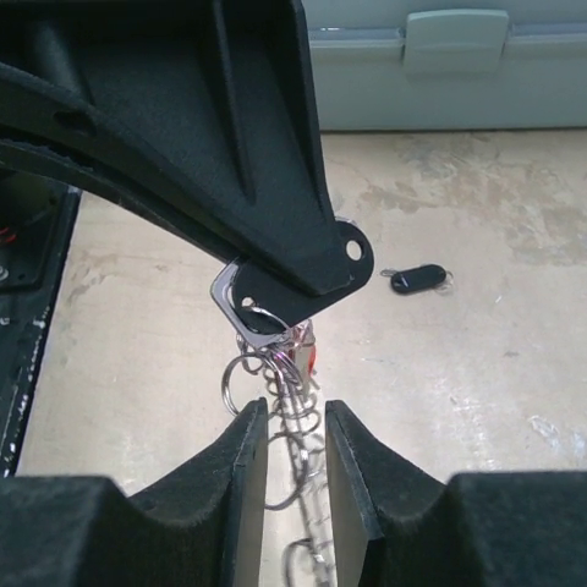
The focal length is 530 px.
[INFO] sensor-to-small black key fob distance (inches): 17.7
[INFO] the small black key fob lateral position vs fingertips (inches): right 3.8
